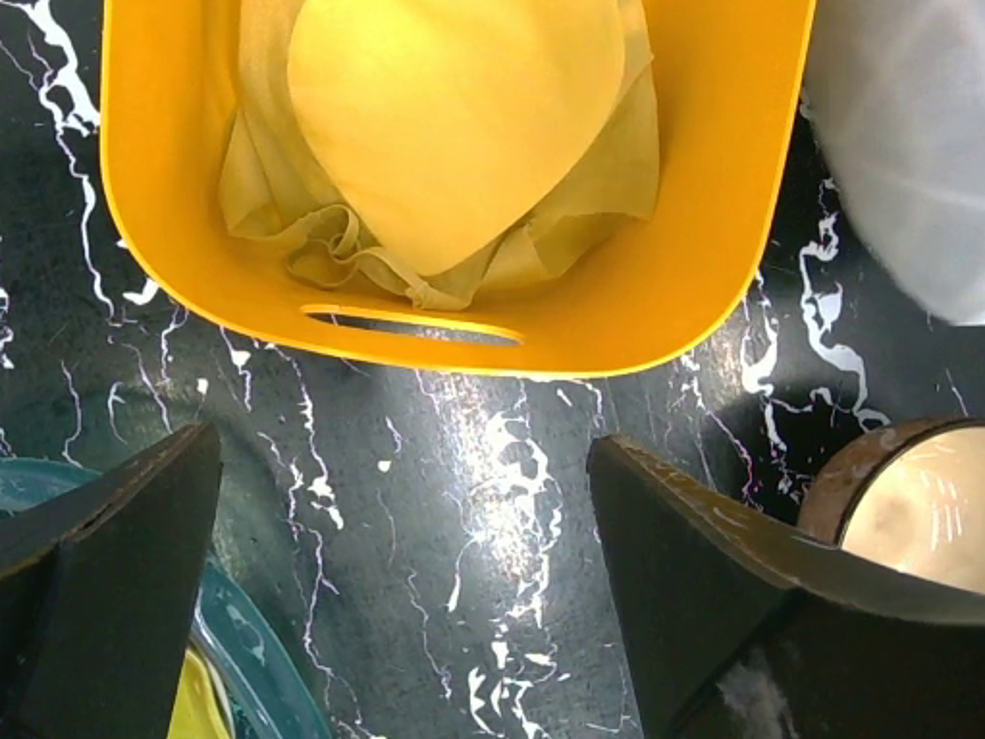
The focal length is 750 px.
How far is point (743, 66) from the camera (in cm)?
26.1
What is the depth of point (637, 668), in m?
0.122
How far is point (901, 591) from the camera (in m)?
0.071
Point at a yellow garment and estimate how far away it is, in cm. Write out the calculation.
Position in the image: (444, 134)
Edge pixels: (241, 93), (652, 93)
Size in pixels = 652 - 241 = 411 px
True size ≈ 15.9 cm
Distance from the camera = focal length × true size / size in pixels = 750 × 15.9 / 411 = 29.0 cm
